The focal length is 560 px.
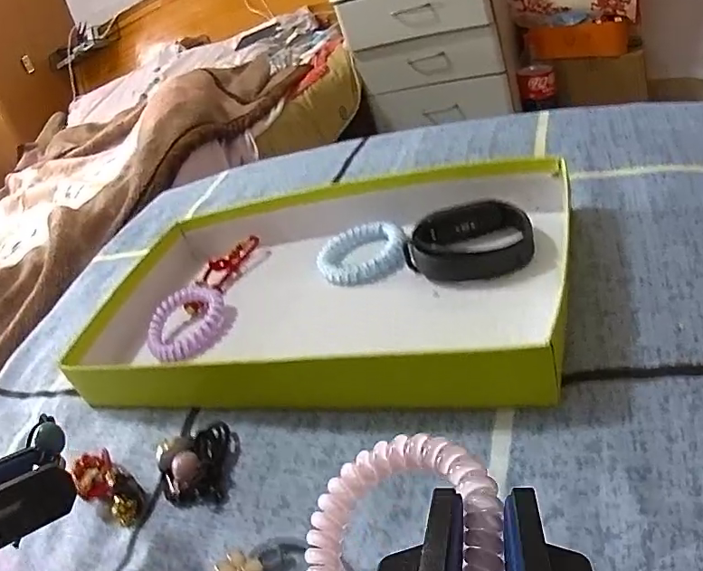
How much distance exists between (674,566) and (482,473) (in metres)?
0.073

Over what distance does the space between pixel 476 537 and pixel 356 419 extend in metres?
0.123

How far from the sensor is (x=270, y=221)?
373mm

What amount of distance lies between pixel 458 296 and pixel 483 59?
3.980 ft

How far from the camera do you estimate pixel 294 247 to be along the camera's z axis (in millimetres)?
364

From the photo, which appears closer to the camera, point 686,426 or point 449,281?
point 686,426

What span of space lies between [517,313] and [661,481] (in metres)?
0.105

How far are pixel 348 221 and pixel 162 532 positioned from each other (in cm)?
21.3

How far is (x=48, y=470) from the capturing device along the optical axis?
0.167 meters

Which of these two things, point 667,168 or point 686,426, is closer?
point 686,426

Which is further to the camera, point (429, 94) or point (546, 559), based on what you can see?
point (429, 94)

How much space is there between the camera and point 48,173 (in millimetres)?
1505

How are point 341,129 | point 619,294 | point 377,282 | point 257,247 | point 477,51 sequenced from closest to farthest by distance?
point 619,294, point 377,282, point 257,247, point 477,51, point 341,129

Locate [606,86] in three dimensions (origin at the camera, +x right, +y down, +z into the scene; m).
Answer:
(0.698, -0.602, 1.421)

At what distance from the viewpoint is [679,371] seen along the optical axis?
0.182 m

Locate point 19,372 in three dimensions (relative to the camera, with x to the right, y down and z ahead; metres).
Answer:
(-0.274, 0.057, 0.392)

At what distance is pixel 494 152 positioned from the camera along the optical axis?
0.376 m

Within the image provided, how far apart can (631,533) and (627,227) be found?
6.76 inches

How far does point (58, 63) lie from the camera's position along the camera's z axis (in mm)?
2105

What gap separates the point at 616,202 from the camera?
0.933 feet

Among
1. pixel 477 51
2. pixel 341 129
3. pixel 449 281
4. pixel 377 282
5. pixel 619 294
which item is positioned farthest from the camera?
pixel 341 129

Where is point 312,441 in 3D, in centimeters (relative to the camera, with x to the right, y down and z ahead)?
(-1.7, 6.3, 22.4)

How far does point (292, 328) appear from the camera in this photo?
0.290 meters
